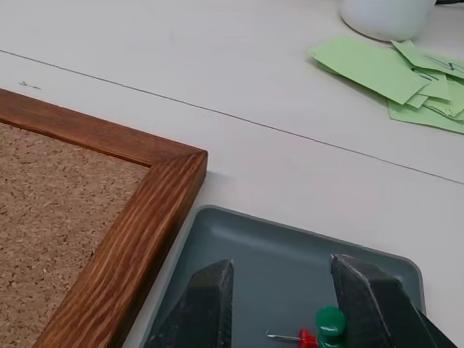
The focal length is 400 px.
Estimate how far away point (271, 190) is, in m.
0.192
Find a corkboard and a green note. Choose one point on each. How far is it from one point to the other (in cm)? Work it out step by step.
Corkboard: pixel (27, 202), depth ~ 13.9 cm
Green note: pixel (371, 65), depth ~ 29.2 cm
Difference across the image ~ 20.6 cm
Depth difference = 29.2 - 13.9 = 15.3 cm
Straight-line distance = sqrt(difference across the image**2 + depth difference**2) = sqrt(20.6**2 + 15.3**2) = 25.7 cm
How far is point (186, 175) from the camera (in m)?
0.160
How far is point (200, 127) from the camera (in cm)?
21.2
